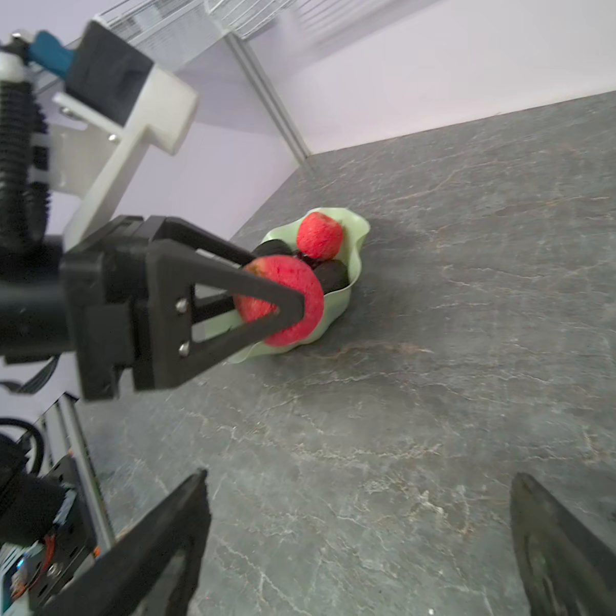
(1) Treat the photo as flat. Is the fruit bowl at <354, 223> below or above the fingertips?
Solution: above
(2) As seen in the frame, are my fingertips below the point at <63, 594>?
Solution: no
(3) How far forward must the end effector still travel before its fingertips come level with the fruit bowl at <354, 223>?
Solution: 0.343 m
